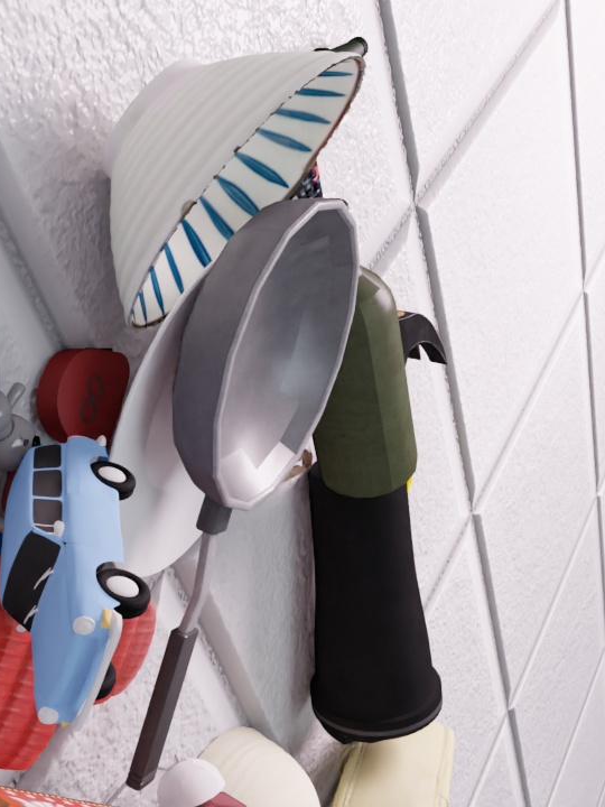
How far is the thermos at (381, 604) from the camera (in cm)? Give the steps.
Edges: (374, 497), (376, 742)
True size parallel to the image plane ≈ 19.2 cm
Size in pixels = √((376 − 374)² + (742 − 497)²) = 245 px
Focal length ≈ 1030 px
Distance = focal length × true size ÷ size in pixels = 1030 × 19.2 ÷ 245 = 80.7 cm
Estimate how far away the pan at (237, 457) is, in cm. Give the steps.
Edges: (330, 200), (133, 789)
True size parallel to the image plane ≈ 35.4 cm
Size in pixels = √((330 − 133)² + (789 − 200)²) = 621 px
Distance = focal length × true size ÷ size in pixels = 1030 × 35.4 ÷ 621 = 58.7 cm
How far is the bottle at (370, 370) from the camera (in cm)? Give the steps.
Edges: (360, 266), (389, 493)
True size parallel to the image plane ≈ 15.4 cm
Size in pixels = √((389 − 360)² + (493 − 266)²) = 229 px
Distance = focal length × true size ÷ size in pixels = 1030 × 15.4 ÷ 229 = 69.3 cm
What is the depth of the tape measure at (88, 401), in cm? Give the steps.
Edges: (108, 348), (108, 443)
True size parallel to the image plane ≈ 5.0 cm
Size in pixels = 443 − 348 = 95 px
Distance = focal length × true size ÷ size in pixels = 1030 × 5.0 ÷ 95 = 54.2 cm
